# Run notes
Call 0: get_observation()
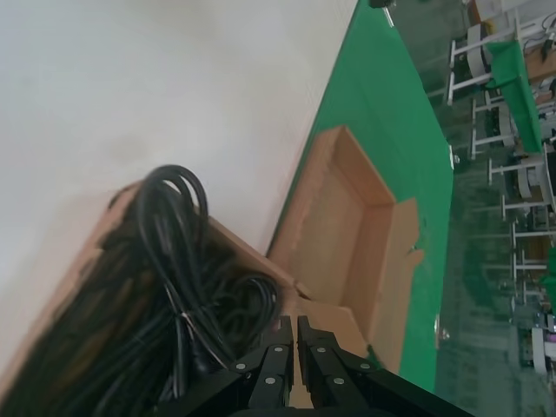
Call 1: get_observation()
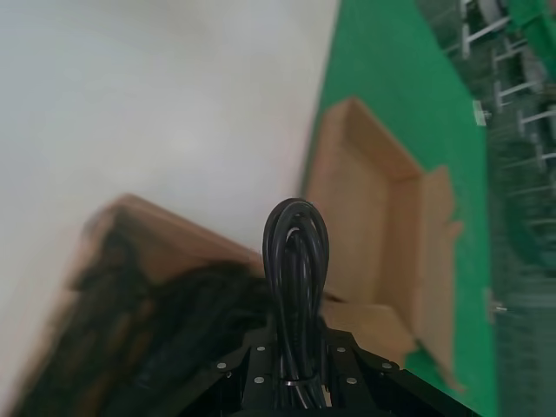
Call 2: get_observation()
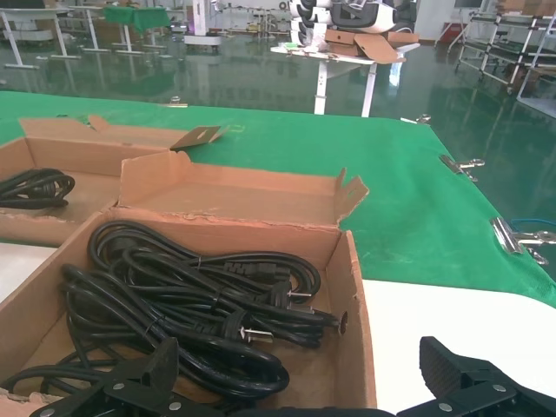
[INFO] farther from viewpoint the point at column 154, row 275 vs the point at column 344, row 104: the point at column 344, row 104
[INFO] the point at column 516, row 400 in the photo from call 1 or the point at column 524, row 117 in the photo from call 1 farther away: the point at column 524, row 117 in the photo from call 1
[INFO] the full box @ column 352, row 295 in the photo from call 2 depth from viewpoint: 25.8 cm
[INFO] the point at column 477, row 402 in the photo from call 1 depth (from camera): 57.7 cm
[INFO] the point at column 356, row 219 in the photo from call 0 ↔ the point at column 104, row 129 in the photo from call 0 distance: 40.6 cm
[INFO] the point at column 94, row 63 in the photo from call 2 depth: 469.7 cm
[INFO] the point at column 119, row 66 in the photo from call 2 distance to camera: 467.5 cm
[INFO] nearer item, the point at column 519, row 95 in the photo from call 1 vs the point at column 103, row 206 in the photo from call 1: the point at column 103, row 206 in the photo from call 1
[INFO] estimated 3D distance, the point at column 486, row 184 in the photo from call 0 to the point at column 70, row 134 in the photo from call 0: 540.8 cm
